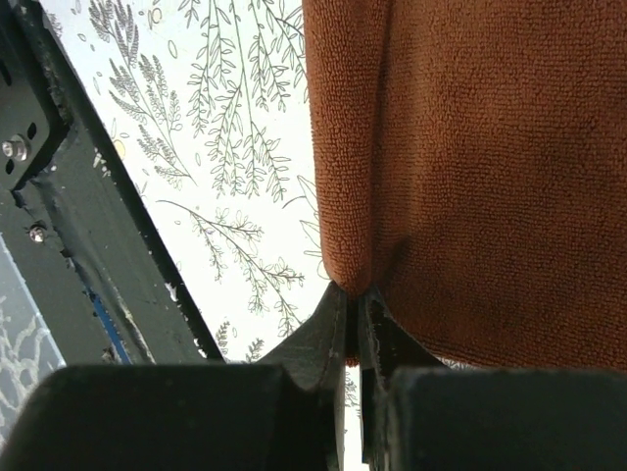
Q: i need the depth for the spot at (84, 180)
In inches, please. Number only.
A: 9.5
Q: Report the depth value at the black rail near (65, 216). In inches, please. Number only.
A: 10.1
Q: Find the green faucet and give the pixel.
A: No green faucet in view.
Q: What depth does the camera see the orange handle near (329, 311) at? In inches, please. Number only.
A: Not in frame.
